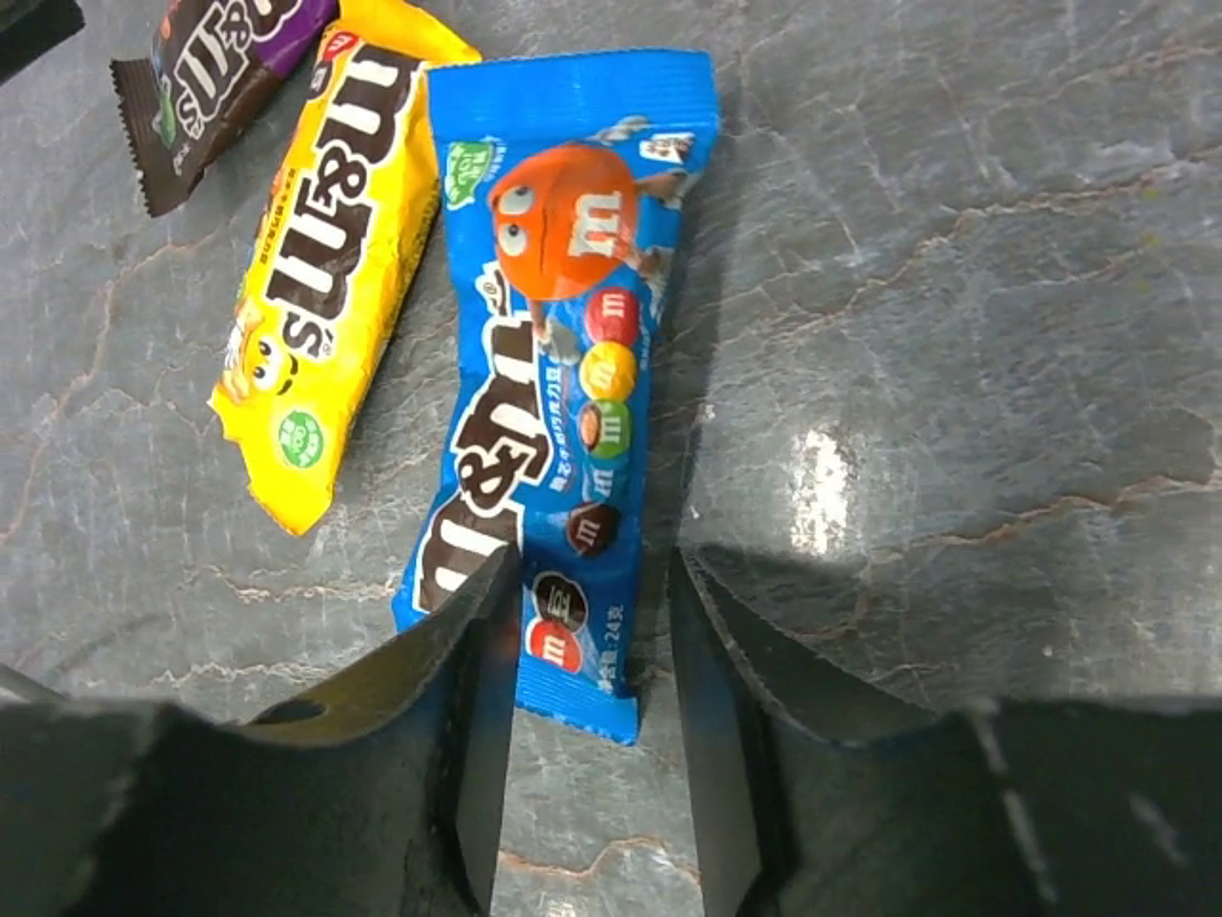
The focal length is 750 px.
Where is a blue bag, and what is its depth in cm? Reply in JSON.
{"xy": [545, 383], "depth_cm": 14.1}
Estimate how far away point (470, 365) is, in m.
0.152
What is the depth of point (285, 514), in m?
0.197
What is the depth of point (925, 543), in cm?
12.8
